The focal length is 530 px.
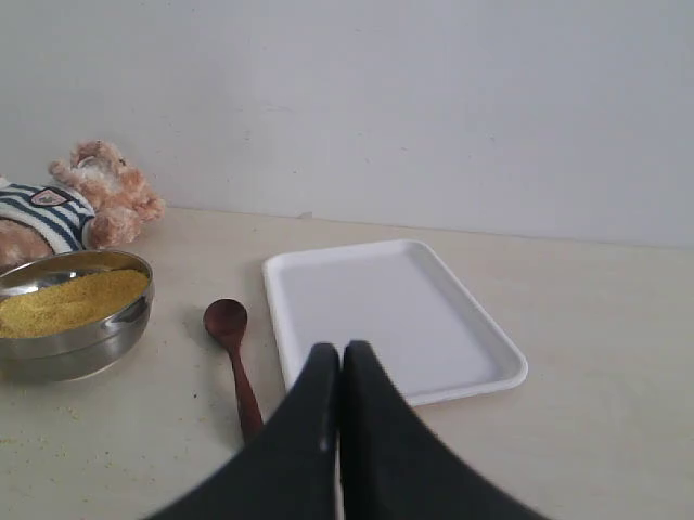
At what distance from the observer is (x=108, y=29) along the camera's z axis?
67.5 centimetres

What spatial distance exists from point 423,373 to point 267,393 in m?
0.130

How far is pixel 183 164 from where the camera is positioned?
29.33 inches

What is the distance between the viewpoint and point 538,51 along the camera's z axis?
578mm

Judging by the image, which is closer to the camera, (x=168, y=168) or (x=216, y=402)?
(x=216, y=402)

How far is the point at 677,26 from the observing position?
0.541 meters

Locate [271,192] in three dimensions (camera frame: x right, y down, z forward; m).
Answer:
(-0.101, -0.062, 0.736)

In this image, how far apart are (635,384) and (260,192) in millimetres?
498

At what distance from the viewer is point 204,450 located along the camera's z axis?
37.8 cm

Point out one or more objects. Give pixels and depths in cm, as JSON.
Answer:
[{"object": "spoon", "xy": [233, 356], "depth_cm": 46.0}, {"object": "tray", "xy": [378, 315], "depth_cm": 52.6}]

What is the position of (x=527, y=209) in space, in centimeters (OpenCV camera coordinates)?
(22.7, -3.5, 66.7)

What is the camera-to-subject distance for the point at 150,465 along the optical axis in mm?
367

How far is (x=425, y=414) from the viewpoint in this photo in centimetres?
40.7

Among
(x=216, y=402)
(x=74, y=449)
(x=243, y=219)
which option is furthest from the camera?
(x=243, y=219)

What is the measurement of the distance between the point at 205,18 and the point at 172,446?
1.601 ft

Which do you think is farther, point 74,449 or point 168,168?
point 168,168

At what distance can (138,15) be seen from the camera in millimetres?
659

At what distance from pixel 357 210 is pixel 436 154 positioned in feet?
0.433
